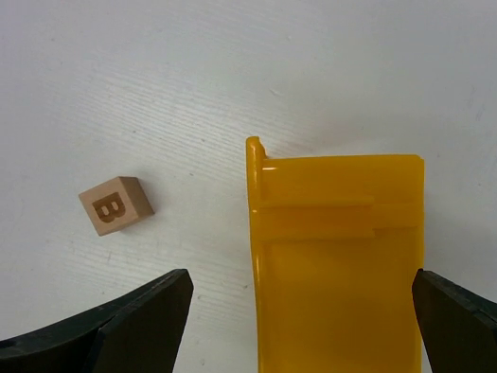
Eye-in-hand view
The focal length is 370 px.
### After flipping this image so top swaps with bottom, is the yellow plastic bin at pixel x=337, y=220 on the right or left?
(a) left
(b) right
b

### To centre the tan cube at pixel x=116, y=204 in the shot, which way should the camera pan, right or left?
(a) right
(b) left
b

